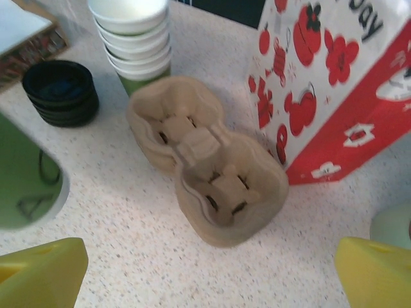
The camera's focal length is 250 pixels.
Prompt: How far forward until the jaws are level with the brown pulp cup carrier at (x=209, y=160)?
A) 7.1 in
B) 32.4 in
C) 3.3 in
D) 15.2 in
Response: A

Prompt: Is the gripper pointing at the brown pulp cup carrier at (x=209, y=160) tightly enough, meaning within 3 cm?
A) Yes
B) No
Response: B

